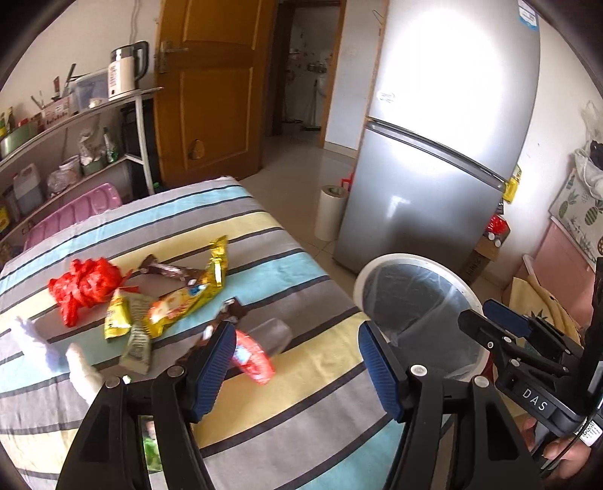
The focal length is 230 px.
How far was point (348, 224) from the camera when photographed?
85.5cm

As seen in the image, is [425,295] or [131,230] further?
[425,295]

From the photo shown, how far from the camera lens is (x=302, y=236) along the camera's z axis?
3.810 feet

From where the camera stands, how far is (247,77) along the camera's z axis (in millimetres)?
1071

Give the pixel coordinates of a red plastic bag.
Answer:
[85,287]

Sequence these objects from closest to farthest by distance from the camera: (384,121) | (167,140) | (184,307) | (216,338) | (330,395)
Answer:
(216,338) < (330,395) < (184,307) < (384,121) < (167,140)

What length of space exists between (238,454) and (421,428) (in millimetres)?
141

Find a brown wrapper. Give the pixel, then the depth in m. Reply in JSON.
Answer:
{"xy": [170, 270], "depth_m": 0.210}

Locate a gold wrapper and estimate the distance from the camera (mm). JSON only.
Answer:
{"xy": [218, 264], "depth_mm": 220}

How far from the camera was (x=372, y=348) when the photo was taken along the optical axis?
0.092m

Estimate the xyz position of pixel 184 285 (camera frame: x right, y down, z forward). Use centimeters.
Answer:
(-11.1, 2.2, 20.6)

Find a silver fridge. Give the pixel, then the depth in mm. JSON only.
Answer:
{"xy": [433, 170], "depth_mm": 554}

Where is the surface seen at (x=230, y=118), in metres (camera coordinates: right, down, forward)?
(-0.420, -0.891, 1.175)

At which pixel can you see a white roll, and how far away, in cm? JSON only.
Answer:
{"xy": [332, 211], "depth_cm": 102.5}

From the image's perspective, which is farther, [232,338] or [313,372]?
[313,372]

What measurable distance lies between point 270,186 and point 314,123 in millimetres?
2388

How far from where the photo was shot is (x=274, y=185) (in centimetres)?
155.8

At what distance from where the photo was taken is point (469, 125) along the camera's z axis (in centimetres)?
41.8

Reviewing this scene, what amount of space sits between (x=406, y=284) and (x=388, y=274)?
54 mm

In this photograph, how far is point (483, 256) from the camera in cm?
81.8

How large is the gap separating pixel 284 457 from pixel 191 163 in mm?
1369

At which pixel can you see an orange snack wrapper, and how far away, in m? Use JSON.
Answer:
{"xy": [173, 307], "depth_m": 0.184}

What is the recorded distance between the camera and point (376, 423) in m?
0.147
